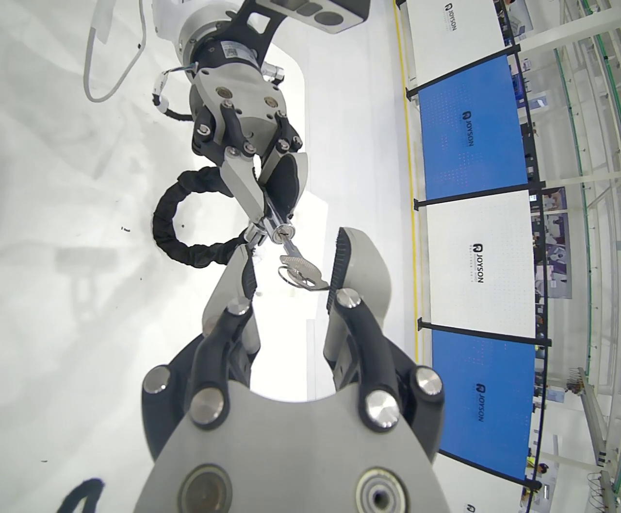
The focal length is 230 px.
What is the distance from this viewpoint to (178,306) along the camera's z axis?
1.293 feet

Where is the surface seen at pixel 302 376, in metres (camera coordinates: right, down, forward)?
(0.004, 0.337, 0.586)

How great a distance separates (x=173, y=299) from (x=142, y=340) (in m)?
0.075

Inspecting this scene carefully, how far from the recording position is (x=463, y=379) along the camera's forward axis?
2.704 meters

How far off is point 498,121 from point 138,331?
3466 millimetres

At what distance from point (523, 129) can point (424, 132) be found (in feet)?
3.396

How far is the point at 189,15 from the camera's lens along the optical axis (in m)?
0.183

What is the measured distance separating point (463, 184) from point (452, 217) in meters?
0.407

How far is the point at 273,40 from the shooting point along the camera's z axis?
4.361 feet

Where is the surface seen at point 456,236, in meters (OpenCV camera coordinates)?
(1.942, -0.107, 2.783)

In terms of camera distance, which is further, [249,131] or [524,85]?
[524,85]

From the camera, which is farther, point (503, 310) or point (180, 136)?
point (503, 310)

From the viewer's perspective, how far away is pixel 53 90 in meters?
0.282

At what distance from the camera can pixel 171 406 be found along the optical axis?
6.3cm

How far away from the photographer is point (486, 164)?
8.069 ft

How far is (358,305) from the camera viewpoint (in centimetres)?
8.5

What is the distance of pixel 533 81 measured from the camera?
2307 mm

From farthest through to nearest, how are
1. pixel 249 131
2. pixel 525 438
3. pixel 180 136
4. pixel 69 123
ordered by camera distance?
pixel 525 438, pixel 180 136, pixel 69 123, pixel 249 131

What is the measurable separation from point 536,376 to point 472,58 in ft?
12.776

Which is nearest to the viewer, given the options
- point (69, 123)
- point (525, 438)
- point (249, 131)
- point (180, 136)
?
point (249, 131)

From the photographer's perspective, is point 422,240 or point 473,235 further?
point 422,240

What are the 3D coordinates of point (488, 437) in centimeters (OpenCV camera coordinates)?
(219.2, 223.8, 238.7)

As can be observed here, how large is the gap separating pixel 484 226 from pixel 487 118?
1203mm
